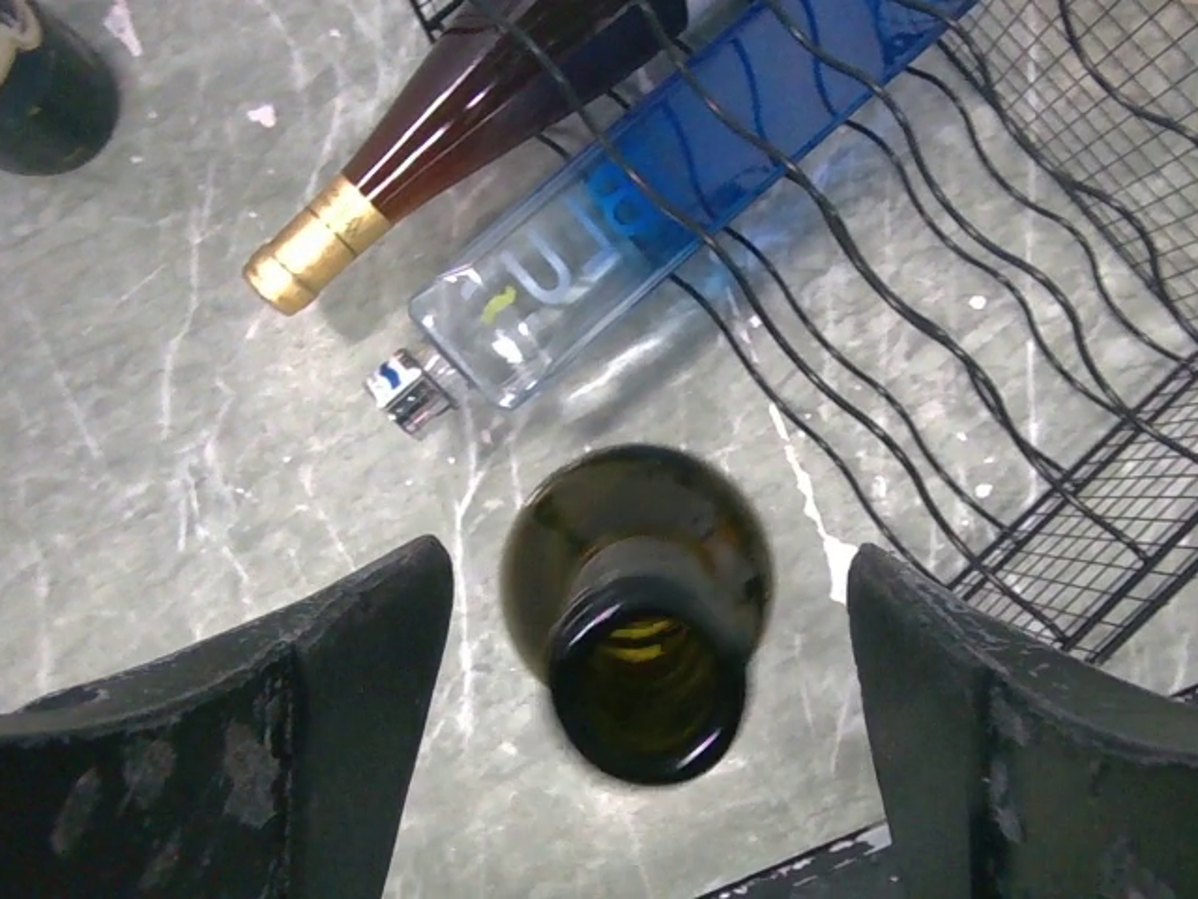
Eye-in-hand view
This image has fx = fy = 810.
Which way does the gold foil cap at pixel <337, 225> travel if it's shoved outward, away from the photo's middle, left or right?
Left.
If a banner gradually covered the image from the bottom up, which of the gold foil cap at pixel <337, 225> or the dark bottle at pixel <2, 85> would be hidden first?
The gold foil cap.
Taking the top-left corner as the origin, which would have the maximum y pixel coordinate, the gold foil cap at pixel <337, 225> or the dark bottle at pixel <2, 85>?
The gold foil cap.
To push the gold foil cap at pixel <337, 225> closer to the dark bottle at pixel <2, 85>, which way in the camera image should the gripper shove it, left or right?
Left.
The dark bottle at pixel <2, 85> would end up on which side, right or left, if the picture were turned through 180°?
Right.
